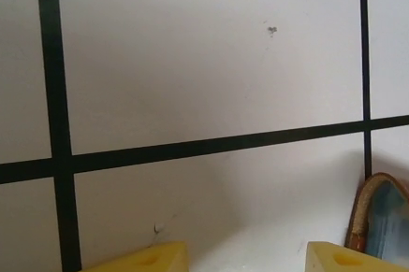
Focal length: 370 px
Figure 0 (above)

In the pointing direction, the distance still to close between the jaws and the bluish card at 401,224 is 2.9 centimetres.
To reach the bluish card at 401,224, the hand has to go right.
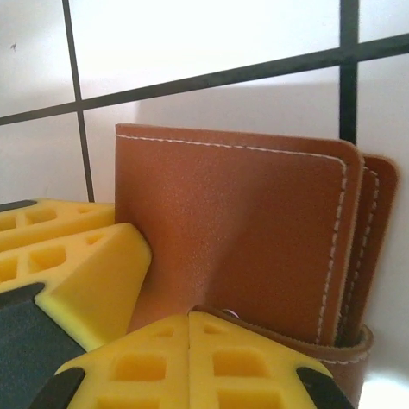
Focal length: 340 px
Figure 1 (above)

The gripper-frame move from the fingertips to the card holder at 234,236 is 1.1 centimetres to the right, 2.8 centimetres up and 0.4 centimetres forward.
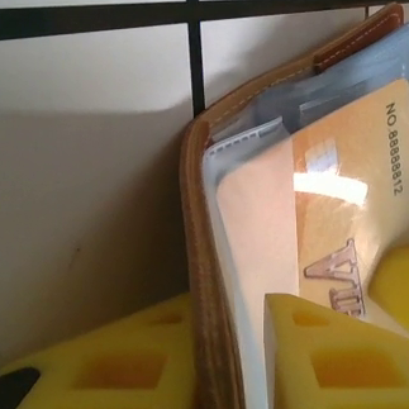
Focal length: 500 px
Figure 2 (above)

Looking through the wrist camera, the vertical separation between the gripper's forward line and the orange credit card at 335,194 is 0.9 centimetres up.
